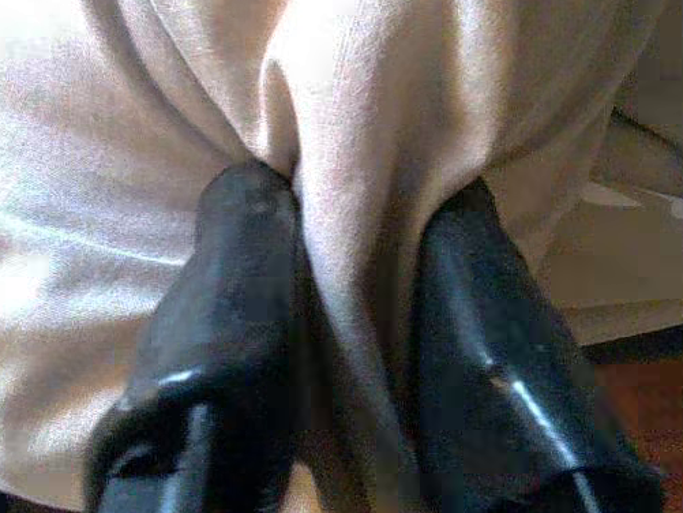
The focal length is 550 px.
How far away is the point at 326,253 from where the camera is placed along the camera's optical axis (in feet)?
0.213

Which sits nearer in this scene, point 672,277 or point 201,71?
point 201,71

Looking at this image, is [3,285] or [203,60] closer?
[203,60]

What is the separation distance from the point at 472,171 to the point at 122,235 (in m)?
0.061

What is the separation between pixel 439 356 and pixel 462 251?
1.2cm

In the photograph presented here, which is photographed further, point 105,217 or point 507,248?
point 105,217

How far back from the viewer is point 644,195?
149 millimetres

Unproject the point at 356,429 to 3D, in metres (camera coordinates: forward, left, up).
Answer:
(0.069, -0.002, -0.021)

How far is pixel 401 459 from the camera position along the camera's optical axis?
69mm

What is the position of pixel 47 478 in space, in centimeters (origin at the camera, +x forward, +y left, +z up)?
(11.0, 5.9, -4.4)

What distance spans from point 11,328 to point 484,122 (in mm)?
88

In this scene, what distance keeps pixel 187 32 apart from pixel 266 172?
2.2cm

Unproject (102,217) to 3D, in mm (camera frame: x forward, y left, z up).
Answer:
(93, 41, 7)

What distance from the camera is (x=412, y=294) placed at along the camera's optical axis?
69 mm

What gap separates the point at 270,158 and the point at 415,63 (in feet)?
0.085

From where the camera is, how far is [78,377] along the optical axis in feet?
0.335

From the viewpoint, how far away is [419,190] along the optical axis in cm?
6.7

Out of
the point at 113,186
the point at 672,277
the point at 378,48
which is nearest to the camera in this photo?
the point at 378,48

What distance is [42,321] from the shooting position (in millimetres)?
96

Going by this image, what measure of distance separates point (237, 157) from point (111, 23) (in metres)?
0.026

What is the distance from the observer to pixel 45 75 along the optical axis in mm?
84

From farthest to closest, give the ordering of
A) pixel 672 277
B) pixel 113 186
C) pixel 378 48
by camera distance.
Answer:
1. pixel 672 277
2. pixel 113 186
3. pixel 378 48

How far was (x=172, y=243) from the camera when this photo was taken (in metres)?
0.094
